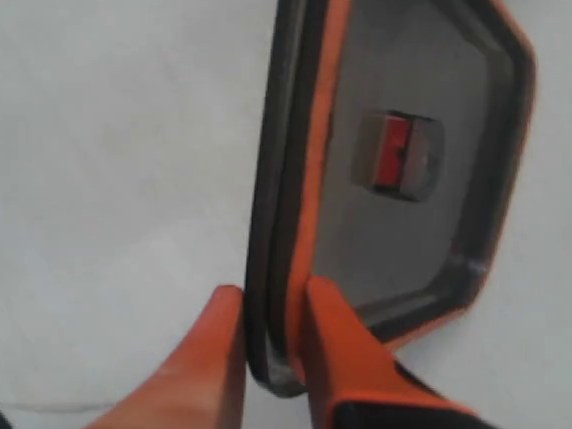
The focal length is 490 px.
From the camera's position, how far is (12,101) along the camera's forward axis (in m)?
0.215

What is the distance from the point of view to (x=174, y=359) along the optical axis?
0.084 metres

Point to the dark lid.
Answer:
(403,69)

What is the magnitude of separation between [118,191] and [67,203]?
23 millimetres

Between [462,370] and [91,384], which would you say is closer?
[91,384]

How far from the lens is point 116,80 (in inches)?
8.86

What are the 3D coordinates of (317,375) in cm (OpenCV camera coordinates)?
(0.6, 3.0, 9.4)

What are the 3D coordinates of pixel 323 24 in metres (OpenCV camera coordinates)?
(0.007, -0.037, 0.094)

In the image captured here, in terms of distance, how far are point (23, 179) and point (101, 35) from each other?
0.074 meters

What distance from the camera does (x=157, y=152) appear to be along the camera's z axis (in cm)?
23.6

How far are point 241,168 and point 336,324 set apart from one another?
0.537ft

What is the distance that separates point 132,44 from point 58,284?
119 mm

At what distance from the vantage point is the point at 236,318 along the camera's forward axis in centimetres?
9.7

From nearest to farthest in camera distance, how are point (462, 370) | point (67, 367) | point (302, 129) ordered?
point (302, 129) < point (67, 367) < point (462, 370)

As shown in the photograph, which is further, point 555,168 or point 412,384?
point 555,168

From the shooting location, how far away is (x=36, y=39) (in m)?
0.213

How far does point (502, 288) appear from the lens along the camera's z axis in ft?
1.028

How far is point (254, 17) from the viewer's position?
9.34 inches
